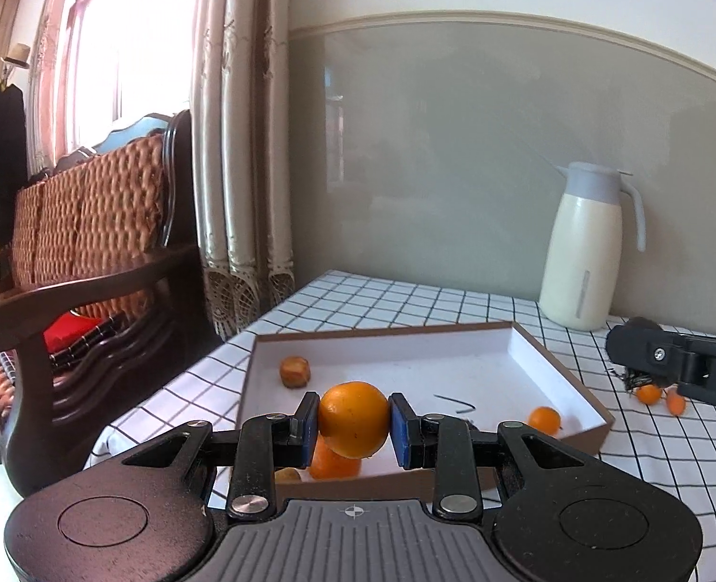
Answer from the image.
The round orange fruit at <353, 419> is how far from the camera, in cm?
12.6 cm.
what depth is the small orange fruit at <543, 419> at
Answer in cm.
28.3 cm.
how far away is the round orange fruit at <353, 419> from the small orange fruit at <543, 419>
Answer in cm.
24.5 cm.
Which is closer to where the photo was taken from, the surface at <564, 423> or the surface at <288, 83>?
The surface at <564, 423>.
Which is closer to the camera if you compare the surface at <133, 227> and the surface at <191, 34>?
The surface at <191, 34>.
